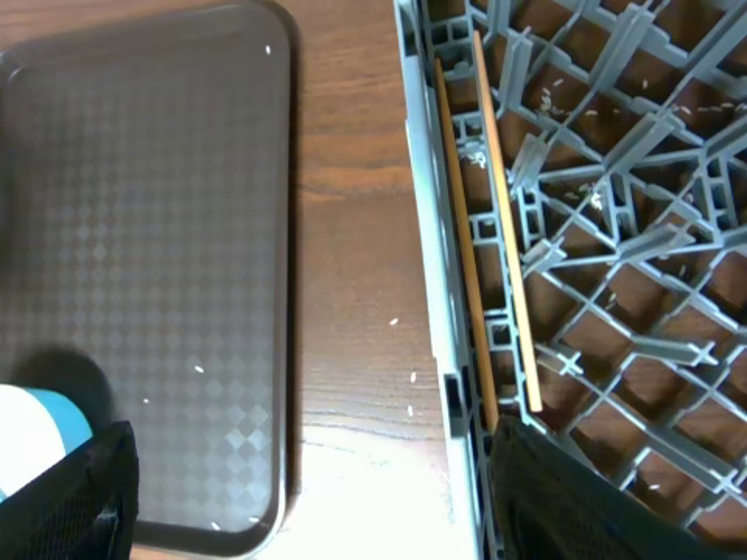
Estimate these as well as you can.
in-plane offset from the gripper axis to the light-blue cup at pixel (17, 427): 25cm to the left / 21cm down
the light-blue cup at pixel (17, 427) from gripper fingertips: 41cm
